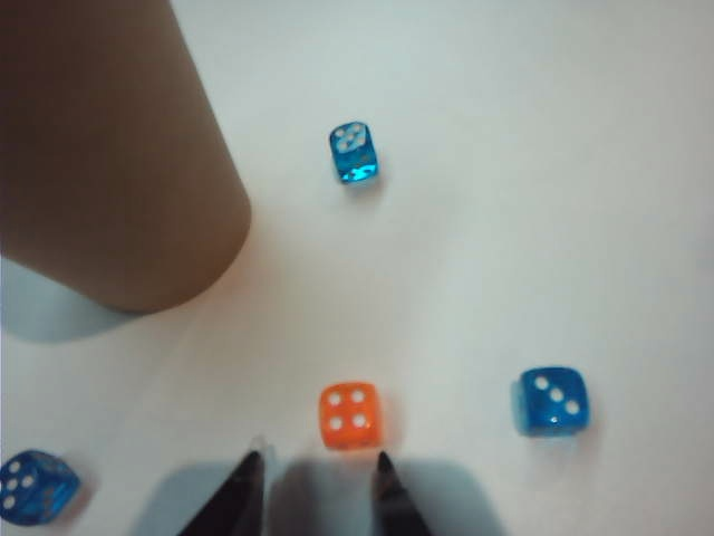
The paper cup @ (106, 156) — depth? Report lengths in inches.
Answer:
3.5 inches
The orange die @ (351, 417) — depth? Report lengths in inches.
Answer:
4.0 inches
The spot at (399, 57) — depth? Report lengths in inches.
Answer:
6.5 inches
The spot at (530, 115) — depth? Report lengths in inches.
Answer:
5.8 inches
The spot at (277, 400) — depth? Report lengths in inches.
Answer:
4.7 inches
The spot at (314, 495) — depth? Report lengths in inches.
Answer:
4.2 inches
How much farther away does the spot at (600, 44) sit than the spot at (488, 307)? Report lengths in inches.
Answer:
1.4 inches
